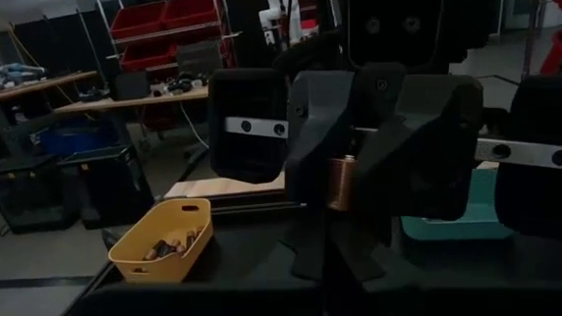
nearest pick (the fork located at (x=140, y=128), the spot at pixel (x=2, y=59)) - Fork not found
the spot at pixel (x=34, y=210)/the spot at pixel (x=132, y=297) farther from lens - The spot at pixel (x=34, y=210)
the spot at pixel (x=244, y=180) ↔ the copper-coloured battery located at (x=341, y=181) distance - 0.10 metres
